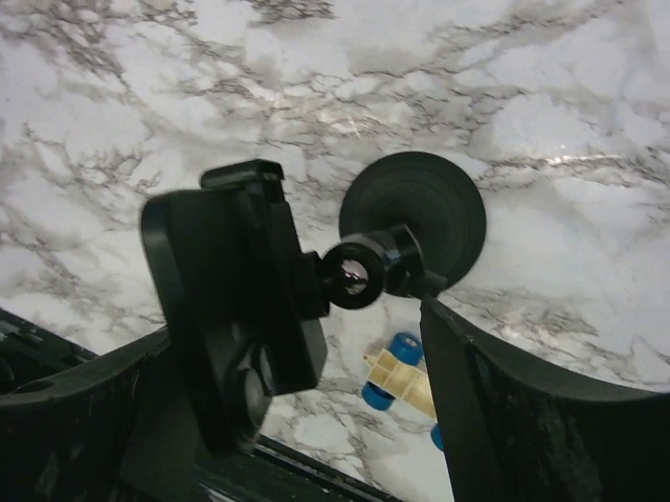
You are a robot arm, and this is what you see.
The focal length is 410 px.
Would the spot at column 570, row 298 be more than 16 centimeters from the camera in this shot? Yes or no? yes
What's the distance from my viewpoint to the spot at column 530, row 402? No need to be exact. The spot at column 530, row 402 sits about 7 centimeters away.
For the spot at column 214, row 400 and the spot at column 447, row 96, whose distance to the camera is larger? the spot at column 447, row 96
